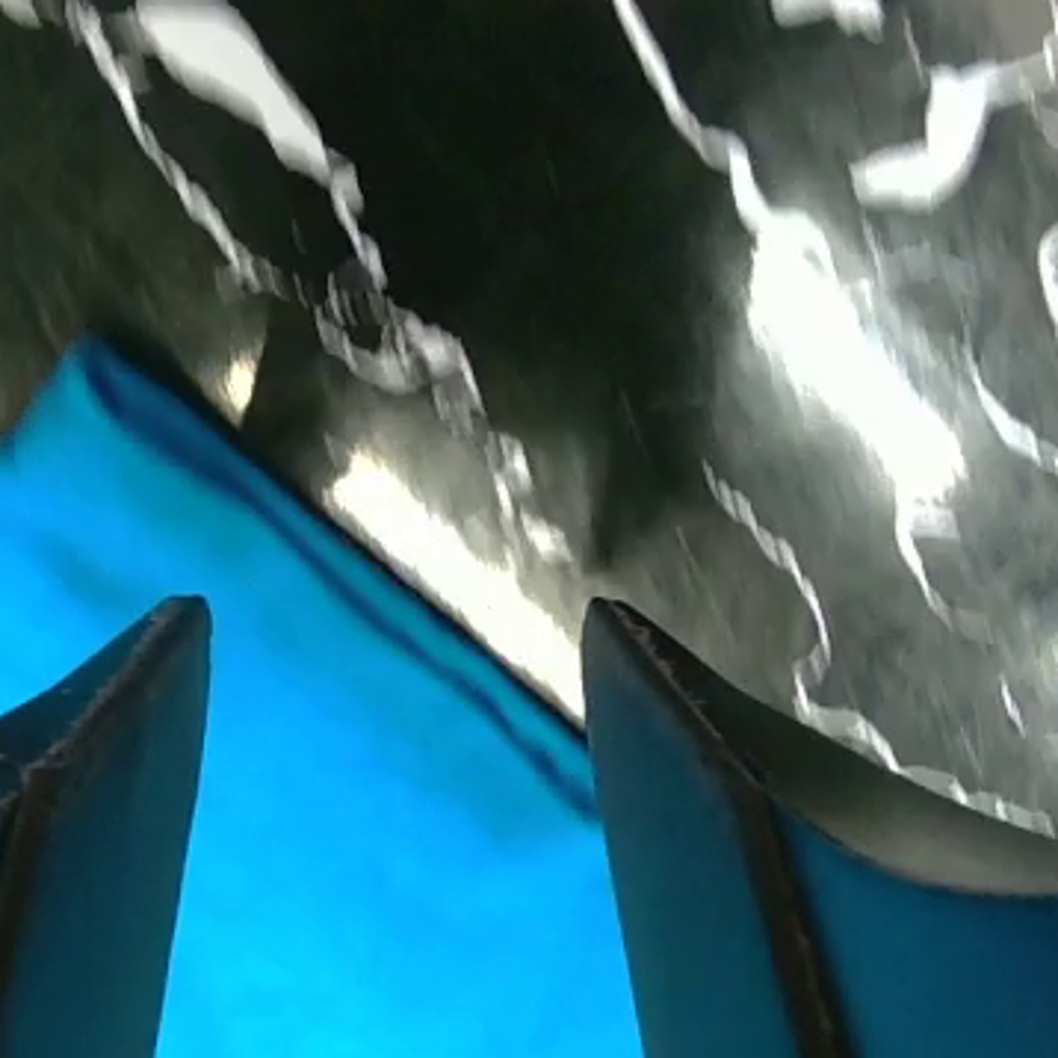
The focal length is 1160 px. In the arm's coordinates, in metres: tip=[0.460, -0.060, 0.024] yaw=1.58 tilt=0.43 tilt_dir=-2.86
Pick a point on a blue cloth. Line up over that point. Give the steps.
Blue cloth: at (403, 982)
Spot straight below the gripper: (404, 576)
Offset right in the image ≈ -0.002 m
Offset up in the image ≈ -0.086 m
Image right, in the arm's axes = (cos(yaw), sin(yaw)) = (cos(1.58), sin(1.58)) = (-0.009, 1.000)
Image up, in the arm's axes = (-sin(yaw), cos(yaw)) = (-1.000, -0.009)
Move = offset right · image right + offset up · image up = -0.002 · (-0.009, 1.000) + (-0.086) · (-1.000, -0.009) = (0.086, -0.001) m
New position = tip + move = (0.460, -0.060) + (0.086, -0.001) = (0.546, -0.061) m
Length of the move = √(0.086² + (-0.001)²) = 0.086 m
Already lined up (within 0.02 m)? 0.086 ≥ 0.02, so no
